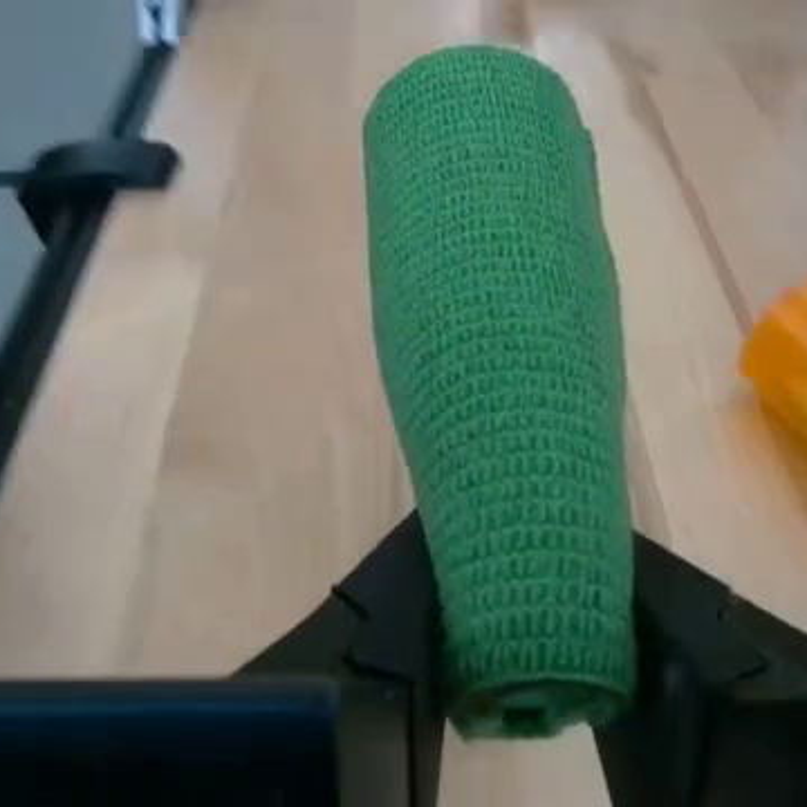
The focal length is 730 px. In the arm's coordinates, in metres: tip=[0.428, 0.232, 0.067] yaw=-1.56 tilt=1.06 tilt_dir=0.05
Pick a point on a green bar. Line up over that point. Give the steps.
Green bar: at (503, 357)
Spot straight below the gripper: (503, 531)
Gap right in the picture ≈ -0.001 m
Gap up in the picture ≈ 0.002 m
Picture right, in the arm's axes = (cos(yaw), sin(yaw)) = (cos(-1.56), sin(-1.56)) = (0.011, -1.000)
Picture up, in the arm's axes = (-sin(yaw), cos(yaw)) = (1.000, 0.011)
Move = gap right * picture right + gap up * picture up = -0.001 * (0.011, -1.000) + 0.002 * (1.000, 0.011) = (0.002, 0.001) m
Target = tip + move = (0.428, 0.232) + (0.002, 0.001) = (0.430, 0.233) m
Distance to move = sqrt(0.002^2 + 0.001^2) = 0.002 m
Lined up before moving (within 0.02 m)? 0.002 < 0.02, so yes
